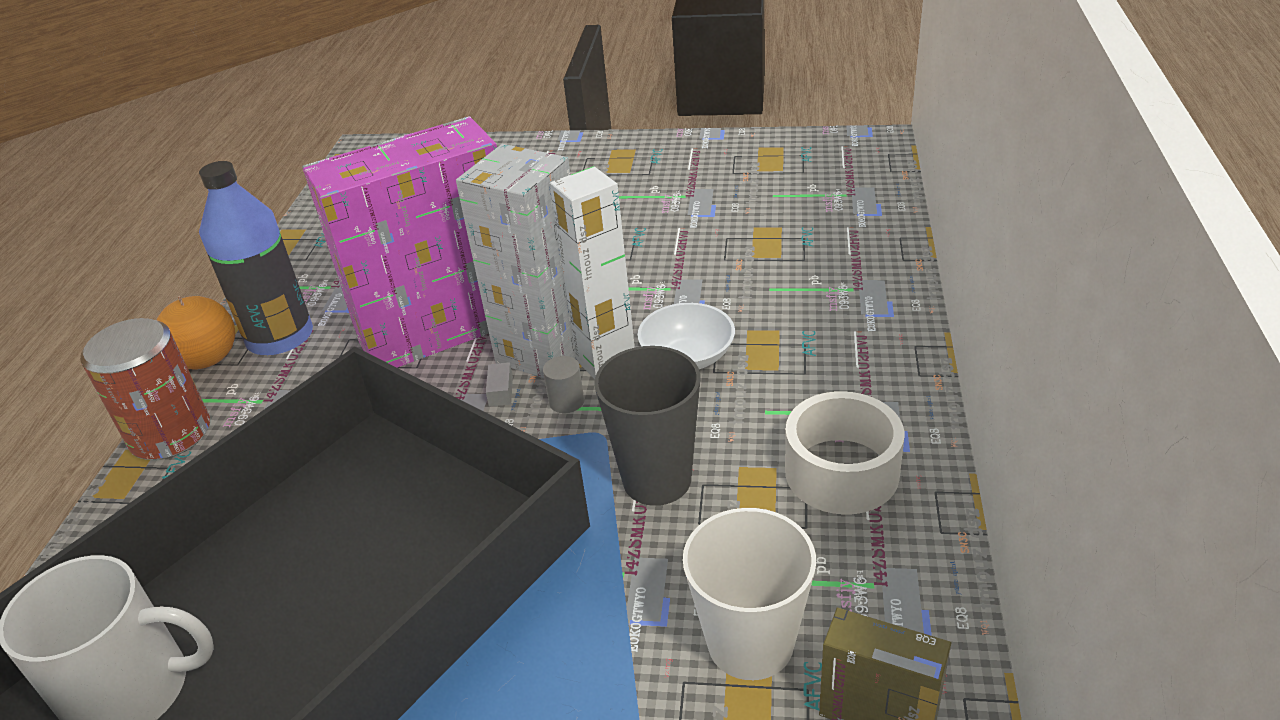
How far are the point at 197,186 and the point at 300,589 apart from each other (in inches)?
97.09

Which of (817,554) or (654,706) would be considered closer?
(654,706)

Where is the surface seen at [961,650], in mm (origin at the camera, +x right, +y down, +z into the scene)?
(222, 200, 708)

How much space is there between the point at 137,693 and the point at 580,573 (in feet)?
1.028

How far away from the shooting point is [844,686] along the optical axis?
64.6cm

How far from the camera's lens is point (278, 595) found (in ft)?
2.587

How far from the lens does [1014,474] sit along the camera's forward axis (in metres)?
0.696

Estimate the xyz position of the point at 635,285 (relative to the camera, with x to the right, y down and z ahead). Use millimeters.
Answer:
(-5, -78, 1076)

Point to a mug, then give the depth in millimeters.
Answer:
(111, 662), 666 millimeters

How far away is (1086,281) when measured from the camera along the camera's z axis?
0.535 m

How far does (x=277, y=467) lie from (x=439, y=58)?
2905 mm

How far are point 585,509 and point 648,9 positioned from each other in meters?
3.231

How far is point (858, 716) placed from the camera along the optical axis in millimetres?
660

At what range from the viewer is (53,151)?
3.195 metres

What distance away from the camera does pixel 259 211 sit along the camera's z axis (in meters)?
0.963

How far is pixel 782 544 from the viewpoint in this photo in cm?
70.1

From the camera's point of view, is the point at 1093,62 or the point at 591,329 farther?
the point at 591,329

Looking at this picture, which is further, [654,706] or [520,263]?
[520,263]

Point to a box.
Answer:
[880,670]
